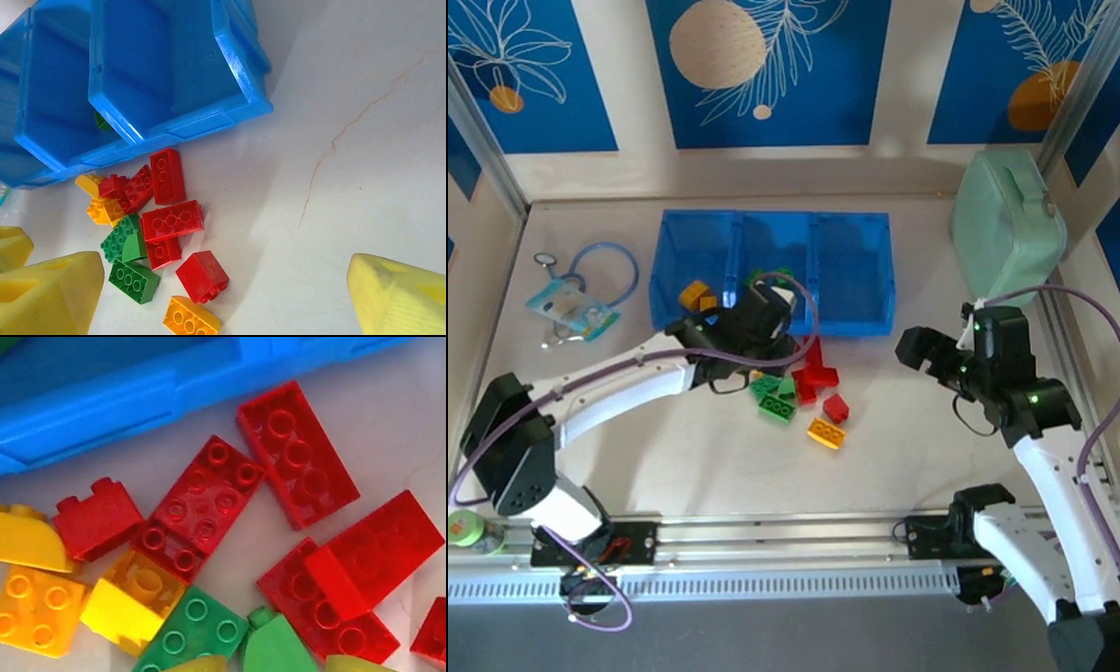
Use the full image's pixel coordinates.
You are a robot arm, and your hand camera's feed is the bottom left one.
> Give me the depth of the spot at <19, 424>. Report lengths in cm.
18.2 cm.
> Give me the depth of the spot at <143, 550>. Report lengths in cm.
20.9 cm.
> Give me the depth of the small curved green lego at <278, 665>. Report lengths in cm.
19.5 cm.
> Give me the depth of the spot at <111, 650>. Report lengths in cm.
22.2 cm.
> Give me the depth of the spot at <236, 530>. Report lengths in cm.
23.5 cm.
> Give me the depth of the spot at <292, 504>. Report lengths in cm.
21.6 cm.
